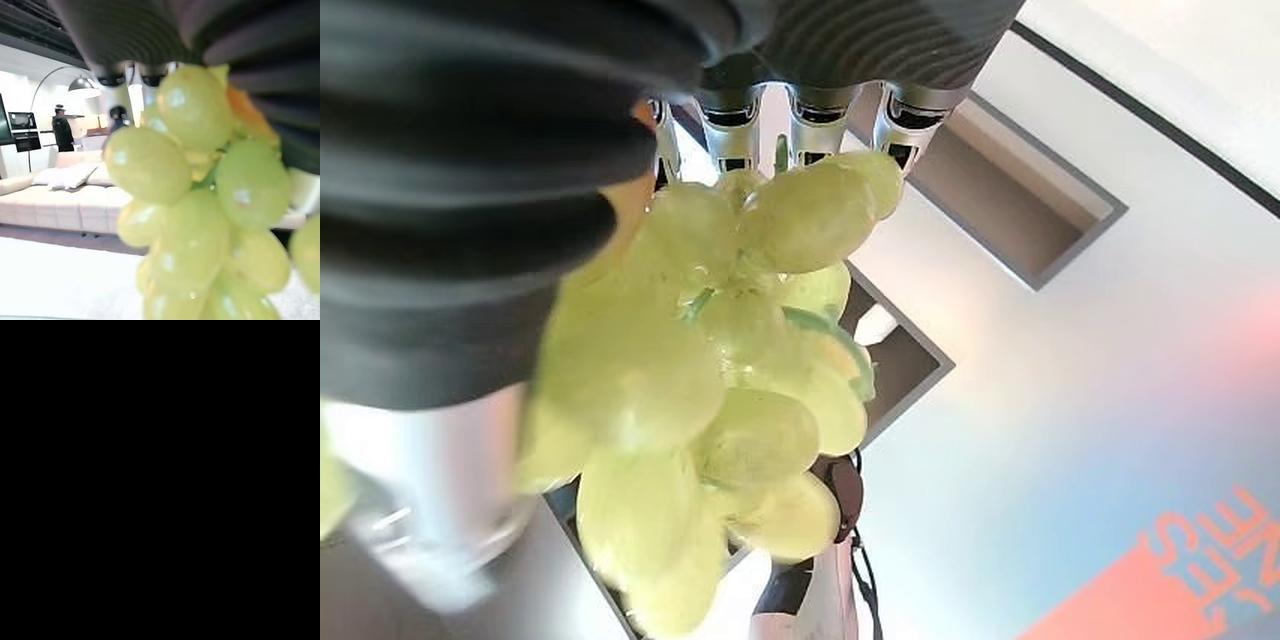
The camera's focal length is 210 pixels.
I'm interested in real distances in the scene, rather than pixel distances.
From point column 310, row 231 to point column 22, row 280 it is 1.81 m.
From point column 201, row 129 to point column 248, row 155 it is 0.02 m.
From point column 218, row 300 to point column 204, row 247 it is 0.03 m.
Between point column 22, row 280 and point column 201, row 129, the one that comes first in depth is point column 201, row 129.
